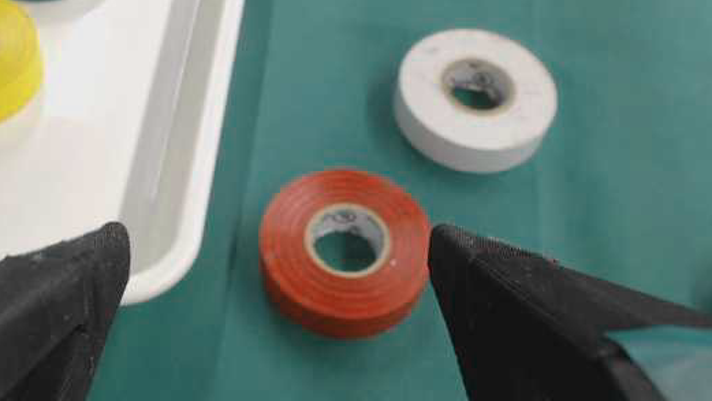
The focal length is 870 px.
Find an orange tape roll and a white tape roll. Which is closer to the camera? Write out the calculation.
Orange tape roll: at (336, 303), depth ≈ 34.6 cm
White tape roll: at (454, 67), depth ≈ 42.5 cm
Depths: 34.6 < 42.5
Closer to the camera: orange tape roll
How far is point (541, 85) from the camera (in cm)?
42.0
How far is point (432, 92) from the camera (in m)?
0.413
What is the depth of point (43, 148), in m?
0.400
